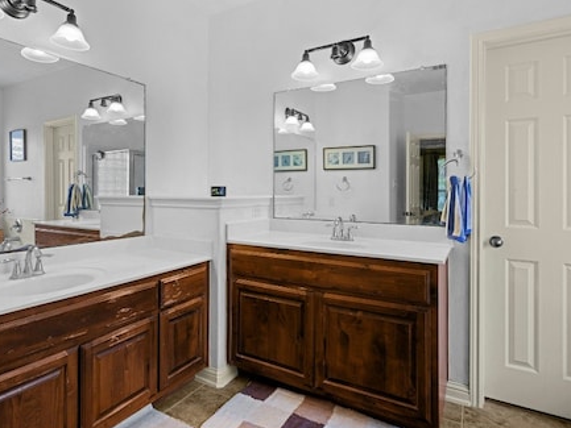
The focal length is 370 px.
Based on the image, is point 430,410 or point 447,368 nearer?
point 430,410

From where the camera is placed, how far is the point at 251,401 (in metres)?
2.24

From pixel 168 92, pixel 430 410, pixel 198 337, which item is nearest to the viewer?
pixel 430 410

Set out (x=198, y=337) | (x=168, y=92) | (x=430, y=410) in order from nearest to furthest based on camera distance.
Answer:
(x=430, y=410) < (x=198, y=337) < (x=168, y=92)

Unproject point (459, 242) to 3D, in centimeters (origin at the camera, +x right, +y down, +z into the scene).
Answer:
(101, 16, 229)

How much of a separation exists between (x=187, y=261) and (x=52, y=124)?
1087mm

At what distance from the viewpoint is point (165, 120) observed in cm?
270

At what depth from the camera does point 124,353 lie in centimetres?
178

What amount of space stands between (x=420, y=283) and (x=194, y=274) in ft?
4.10

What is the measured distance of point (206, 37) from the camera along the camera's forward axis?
10.1ft

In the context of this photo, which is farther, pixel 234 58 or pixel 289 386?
pixel 234 58

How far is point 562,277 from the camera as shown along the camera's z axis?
2.17 m

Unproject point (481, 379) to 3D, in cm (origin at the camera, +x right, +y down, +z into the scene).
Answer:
(110, 93, 227)

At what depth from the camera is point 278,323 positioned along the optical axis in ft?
7.41

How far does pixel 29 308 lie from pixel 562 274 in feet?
8.49

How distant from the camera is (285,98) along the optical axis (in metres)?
2.82

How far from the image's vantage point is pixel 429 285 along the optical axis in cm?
187

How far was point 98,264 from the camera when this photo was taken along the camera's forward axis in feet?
6.82

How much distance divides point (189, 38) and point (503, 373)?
10.3 feet

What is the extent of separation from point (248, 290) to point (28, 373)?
1227 mm

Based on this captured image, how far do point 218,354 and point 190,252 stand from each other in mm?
673

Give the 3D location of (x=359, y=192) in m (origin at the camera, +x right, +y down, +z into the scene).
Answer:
(0.49, -0.15, 2.58)

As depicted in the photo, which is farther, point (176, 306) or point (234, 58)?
point (234, 58)
